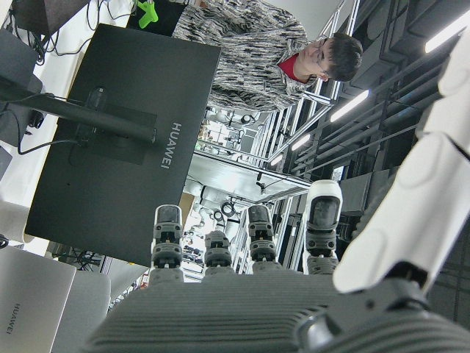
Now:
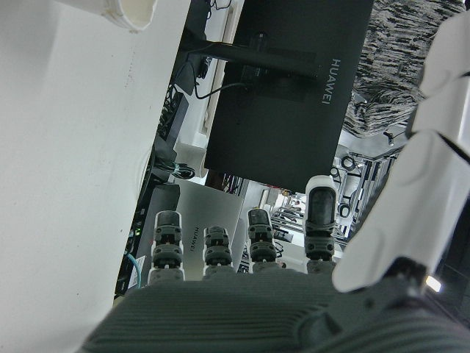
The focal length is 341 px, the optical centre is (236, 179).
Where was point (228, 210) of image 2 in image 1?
[57, 282]
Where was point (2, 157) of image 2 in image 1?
out of view
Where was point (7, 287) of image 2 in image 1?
out of view
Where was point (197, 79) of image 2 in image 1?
[29, 128]
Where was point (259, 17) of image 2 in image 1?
[100, 71]
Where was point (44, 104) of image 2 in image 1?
out of view
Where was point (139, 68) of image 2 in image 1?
out of view
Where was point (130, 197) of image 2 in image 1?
out of view
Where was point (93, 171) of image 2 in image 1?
out of view
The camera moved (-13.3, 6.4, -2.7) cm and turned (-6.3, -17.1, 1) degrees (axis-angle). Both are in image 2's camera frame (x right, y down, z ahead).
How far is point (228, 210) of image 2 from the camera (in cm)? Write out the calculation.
In image 1: (57, 282)
Lens distortion: small
Corrected for the turn = (57, 282) rotated by (6.3, 17.1, -1) degrees = (176, 236)
Shift in x = 176 - 228 = -52 px
Pixels from centre = 176 - 236 = -60 px
Depth = (focal length × move right - pixels from centre × move ahead) / shift = (341 × (-13.3) - (-60) × (-2.7)) / (-52) = (-4535.3 - 162) / (-52) = -4697.3 / (-52) = 90.3 cm
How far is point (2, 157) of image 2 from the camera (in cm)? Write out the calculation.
In image 1: out of view, so can't triangulate
Depth by eye ≈ 34.5 cm
